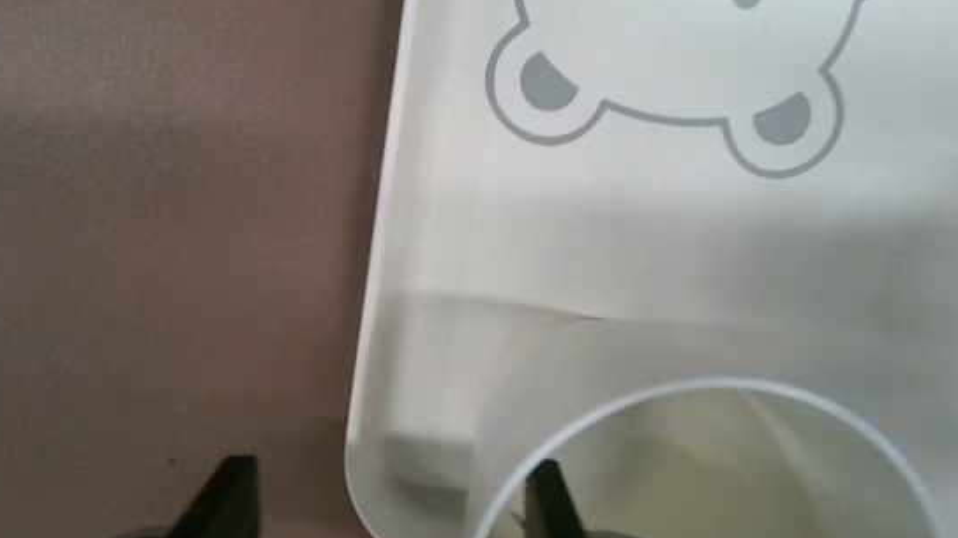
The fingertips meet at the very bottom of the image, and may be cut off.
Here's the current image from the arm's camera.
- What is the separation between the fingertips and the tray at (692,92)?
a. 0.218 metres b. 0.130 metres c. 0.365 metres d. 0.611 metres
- b
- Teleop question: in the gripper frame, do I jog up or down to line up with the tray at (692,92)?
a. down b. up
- b
